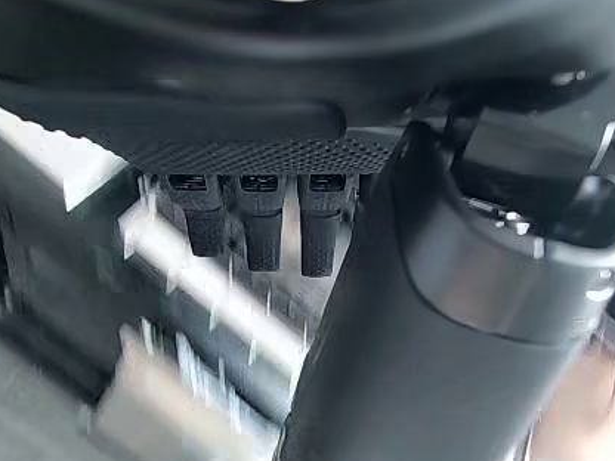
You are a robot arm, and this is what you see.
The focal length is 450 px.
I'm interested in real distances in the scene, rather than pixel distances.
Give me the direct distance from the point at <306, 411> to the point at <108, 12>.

0.068 meters

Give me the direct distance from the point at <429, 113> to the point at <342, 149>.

0.027 meters

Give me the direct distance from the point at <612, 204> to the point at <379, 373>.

0.037 meters

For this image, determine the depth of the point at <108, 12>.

0.050 meters

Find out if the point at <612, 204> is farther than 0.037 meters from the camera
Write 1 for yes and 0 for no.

1

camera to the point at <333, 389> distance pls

0.073 meters

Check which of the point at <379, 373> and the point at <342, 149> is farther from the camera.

the point at <342, 149>

